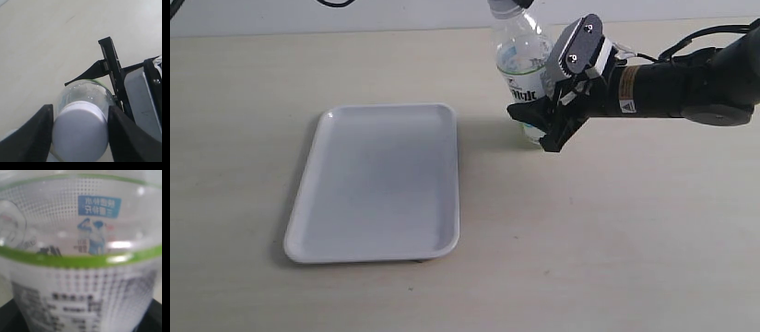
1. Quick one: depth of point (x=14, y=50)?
35.6 cm
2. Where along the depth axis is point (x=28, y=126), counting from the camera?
8.2 cm
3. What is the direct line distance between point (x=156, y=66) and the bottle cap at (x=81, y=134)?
13.6 cm
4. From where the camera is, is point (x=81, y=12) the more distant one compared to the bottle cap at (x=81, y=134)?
yes
